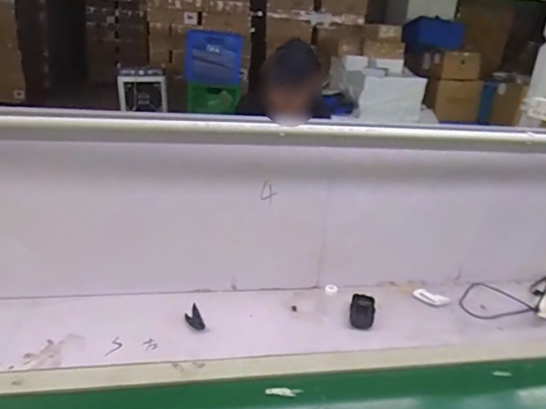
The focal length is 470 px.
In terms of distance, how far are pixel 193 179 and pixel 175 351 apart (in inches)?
13.52

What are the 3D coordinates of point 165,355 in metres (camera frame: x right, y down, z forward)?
(-0.199, 0.278, 0.875)

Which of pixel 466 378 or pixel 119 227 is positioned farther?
pixel 119 227

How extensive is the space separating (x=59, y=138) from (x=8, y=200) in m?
0.312

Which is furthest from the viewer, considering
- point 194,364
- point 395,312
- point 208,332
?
point 395,312

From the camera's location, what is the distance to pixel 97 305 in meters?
0.980

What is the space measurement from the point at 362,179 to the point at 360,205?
63 mm

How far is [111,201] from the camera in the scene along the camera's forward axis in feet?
3.355

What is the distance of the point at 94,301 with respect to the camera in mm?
997

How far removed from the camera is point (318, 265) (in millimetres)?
1106

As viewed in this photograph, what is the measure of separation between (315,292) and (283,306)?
104 mm

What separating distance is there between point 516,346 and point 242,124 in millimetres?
708

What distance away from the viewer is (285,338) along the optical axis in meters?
0.933

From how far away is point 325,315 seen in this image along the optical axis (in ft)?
3.324

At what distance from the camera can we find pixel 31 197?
1.085 metres

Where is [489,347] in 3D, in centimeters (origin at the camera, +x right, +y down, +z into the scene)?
(43.3, 28.7, 94.7)

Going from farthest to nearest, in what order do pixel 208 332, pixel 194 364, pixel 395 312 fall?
1. pixel 395 312
2. pixel 208 332
3. pixel 194 364

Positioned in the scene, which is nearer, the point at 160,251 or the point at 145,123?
the point at 145,123

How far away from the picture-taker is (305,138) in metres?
0.976

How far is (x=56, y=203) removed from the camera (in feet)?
3.528

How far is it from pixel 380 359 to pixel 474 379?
0.586 ft

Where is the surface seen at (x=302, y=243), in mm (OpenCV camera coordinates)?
(67, 89, 1081)
